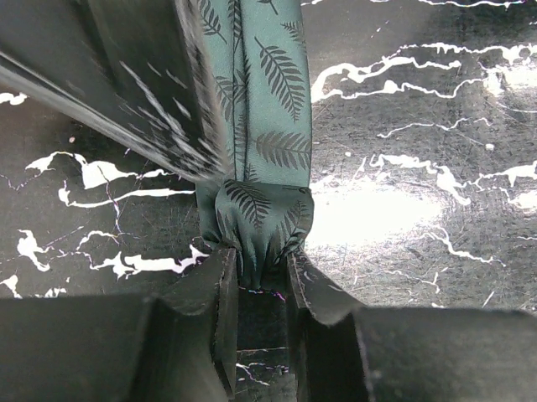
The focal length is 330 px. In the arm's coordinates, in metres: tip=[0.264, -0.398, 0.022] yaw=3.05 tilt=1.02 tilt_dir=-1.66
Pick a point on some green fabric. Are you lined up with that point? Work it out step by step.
Green fabric: at (258, 211)
Spot straight below the gripper: (265, 246)
Offset right in the image ≈ -0.003 m
Offset up in the image ≈ 0.013 m
Image right, in the arm's axes = (cos(yaw), sin(yaw)) = (cos(3.05), sin(3.05)) = (-0.996, 0.091)
Image up, in the arm's axes = (-sin(yaw), cos(yaw)) = (-0.091, -0.996)
Move = offset right × image right + offset up × image up = -0.003 × (-0.996, 0.091) + 0.013 × (-0.091, -0.996) = (0.002, -0.013) m
Target = tip + move = (0.264, -0.398) + (0.002, -0.013) = (0.266, -0.411) m
Distance to move = √(0.002² + (-0.013)²) = 0.013 m
Lined up (within 0.02 m)? 0.013 < 0.02, so yes
